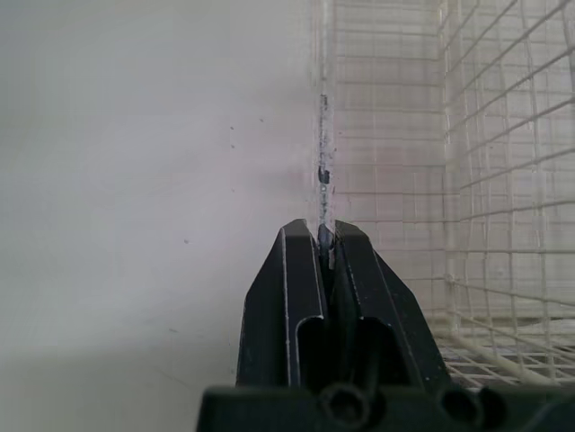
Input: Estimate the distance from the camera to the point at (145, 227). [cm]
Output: about 16.6 centimetres
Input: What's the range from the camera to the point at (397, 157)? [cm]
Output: about 17.7 centimetres
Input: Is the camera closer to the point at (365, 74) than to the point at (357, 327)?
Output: nope
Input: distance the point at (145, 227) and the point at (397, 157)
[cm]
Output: about 12.7 centimetres
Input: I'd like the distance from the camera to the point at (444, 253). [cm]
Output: about 16.8 centimetres
